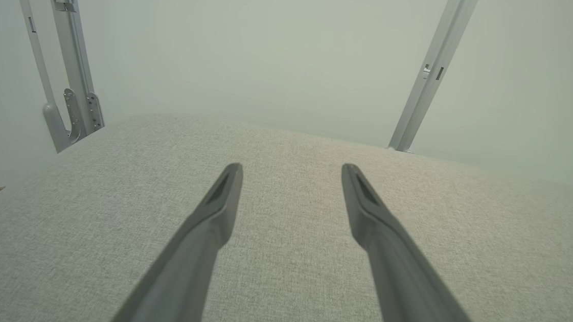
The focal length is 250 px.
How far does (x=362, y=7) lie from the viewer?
2.019 feet

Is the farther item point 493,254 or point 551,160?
point 551,160

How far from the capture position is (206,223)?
0.073 meters

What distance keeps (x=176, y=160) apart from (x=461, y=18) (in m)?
0.746

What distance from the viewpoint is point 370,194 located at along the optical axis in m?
0.087

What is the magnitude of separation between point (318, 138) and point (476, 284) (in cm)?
30.6

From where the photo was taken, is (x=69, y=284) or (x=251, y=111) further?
(x=251, y=111)

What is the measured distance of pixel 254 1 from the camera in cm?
62.4

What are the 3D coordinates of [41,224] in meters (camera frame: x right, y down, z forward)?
(-0.232, 0.060, 0.225)

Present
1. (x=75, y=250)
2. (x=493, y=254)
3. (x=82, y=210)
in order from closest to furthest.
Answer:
(x=75, y=250), (x=82, y=210), (x=493, y=254)

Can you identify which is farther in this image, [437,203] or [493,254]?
[437,203]

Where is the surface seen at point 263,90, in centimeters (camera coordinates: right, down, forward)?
(-6.8, -21.1, 74.4)

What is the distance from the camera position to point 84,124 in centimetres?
82.8

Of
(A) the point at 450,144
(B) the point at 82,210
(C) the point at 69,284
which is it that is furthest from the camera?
(A) the point at 450,144

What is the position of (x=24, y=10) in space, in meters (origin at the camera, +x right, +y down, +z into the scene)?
(-0.613, -0.351, 0.534)

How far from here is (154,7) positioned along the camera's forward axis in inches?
25.30

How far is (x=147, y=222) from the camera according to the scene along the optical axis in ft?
0.796

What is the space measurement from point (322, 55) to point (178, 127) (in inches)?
17.56

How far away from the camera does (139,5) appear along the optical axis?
64.2 cm

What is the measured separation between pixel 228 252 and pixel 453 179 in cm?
37.7

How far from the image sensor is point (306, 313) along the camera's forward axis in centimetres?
19.6

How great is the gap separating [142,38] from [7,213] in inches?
24.42

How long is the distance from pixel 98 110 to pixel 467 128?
1188 mm
